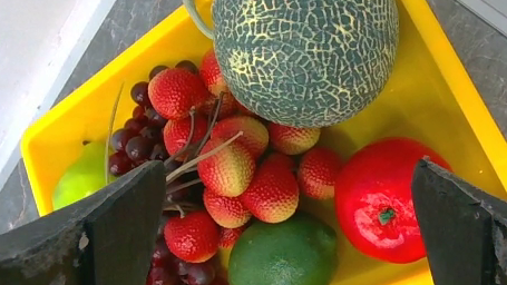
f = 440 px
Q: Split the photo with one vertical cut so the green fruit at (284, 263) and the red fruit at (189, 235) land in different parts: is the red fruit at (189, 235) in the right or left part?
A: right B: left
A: B
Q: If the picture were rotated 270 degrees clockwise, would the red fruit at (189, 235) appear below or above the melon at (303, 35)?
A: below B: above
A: A
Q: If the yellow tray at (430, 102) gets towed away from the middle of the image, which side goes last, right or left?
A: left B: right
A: A
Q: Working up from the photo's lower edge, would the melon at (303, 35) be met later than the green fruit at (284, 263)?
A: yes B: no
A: A
